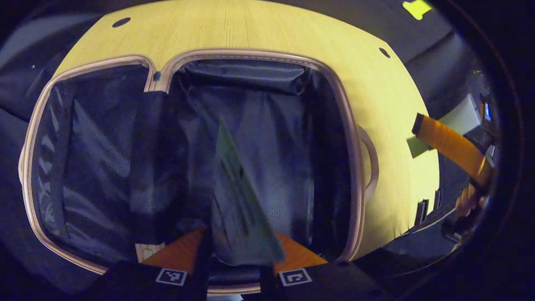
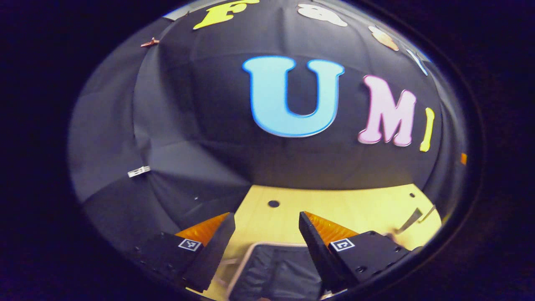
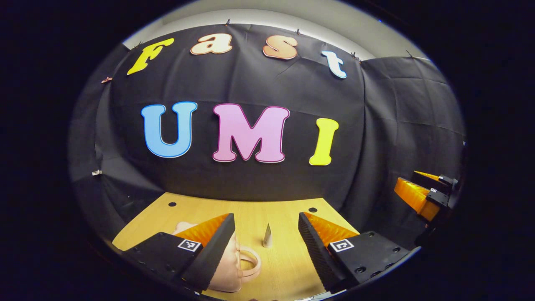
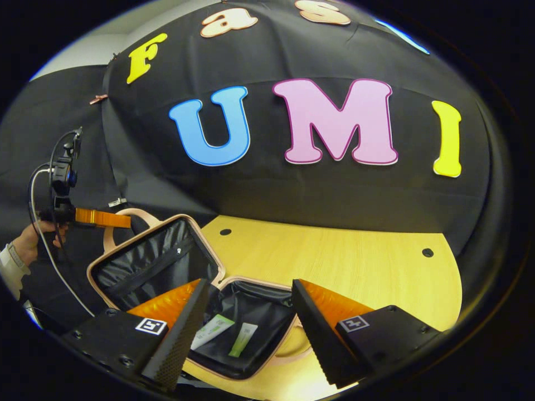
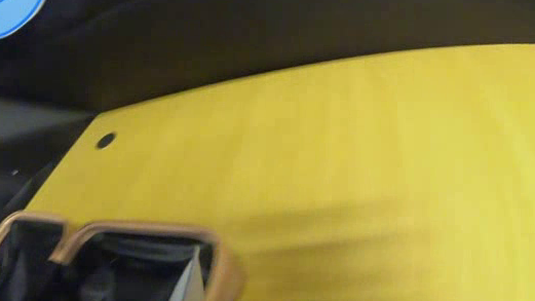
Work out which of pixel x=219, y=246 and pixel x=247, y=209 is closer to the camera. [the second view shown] pixel x=219, y=246
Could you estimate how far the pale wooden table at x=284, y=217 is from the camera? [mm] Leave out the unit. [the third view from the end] 625
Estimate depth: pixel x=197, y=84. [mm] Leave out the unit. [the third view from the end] 522
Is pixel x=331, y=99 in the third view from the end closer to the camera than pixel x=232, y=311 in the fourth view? Nope.
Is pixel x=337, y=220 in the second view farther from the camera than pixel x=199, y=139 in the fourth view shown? Nope.
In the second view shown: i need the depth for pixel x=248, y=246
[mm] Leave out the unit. 281
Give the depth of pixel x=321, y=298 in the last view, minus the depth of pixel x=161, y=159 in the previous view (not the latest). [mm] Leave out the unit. -445
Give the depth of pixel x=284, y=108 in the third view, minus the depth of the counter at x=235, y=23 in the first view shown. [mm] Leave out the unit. 329
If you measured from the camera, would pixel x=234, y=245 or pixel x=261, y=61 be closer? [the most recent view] pixel x=234, y=245
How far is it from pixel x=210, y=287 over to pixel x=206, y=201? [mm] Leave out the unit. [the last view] 217
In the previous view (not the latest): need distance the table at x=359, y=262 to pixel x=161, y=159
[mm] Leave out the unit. 991
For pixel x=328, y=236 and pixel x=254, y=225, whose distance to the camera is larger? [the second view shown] pixel x=254, y=225
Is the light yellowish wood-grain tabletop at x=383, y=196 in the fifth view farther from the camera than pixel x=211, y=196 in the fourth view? Nope.
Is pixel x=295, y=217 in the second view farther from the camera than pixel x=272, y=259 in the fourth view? Nope.
